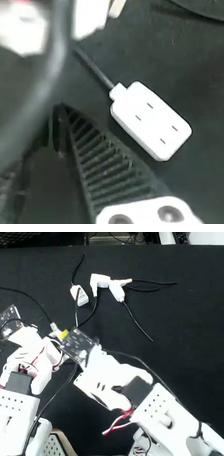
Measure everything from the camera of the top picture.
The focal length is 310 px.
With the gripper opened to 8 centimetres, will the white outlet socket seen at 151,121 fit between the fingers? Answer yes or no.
yes
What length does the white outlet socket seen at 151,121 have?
5.8 centimetres
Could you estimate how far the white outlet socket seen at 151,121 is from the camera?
21.0 centimetres
